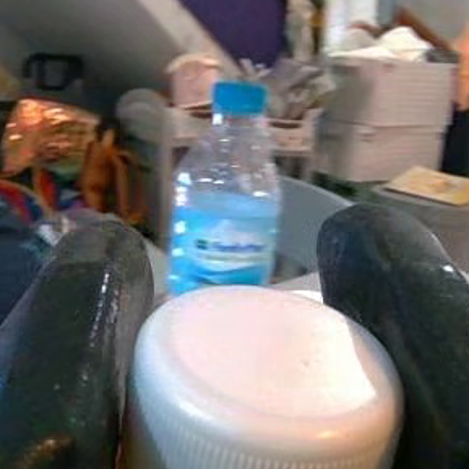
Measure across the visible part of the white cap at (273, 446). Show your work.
Physical span ≈ 2.6 cm
Edge pixels: (124, 437), (393, 455)
Span in the image = sqrt((393 - 124)^2 + (455 - 437)^2) = 270 px
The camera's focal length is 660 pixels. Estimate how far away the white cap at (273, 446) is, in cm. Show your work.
Distance = focal length * physical span / span in the image = 660 * 2.6 / 270 = 6.4 cm
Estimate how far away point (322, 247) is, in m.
0.10
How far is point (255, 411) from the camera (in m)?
0.06
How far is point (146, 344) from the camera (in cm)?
6.9
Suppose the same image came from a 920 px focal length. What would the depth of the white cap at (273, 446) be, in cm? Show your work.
Distance = focal length * physical span / span in the image = 920 * 2.6 / 270 = 8.9 cm
